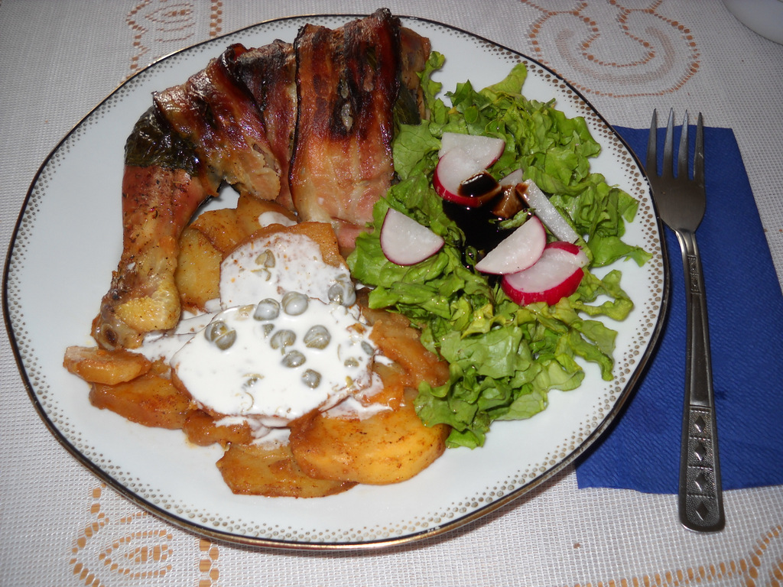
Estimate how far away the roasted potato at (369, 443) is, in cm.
29.3
